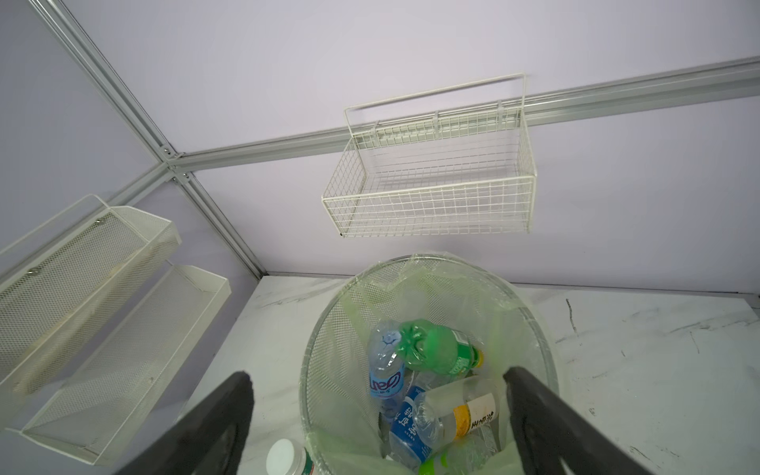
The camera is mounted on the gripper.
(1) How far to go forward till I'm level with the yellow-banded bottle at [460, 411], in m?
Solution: approx. 0.147 m
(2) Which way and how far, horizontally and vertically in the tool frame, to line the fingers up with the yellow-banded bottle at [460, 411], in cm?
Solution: right by 11.3 cm, then down by 26.4 cm
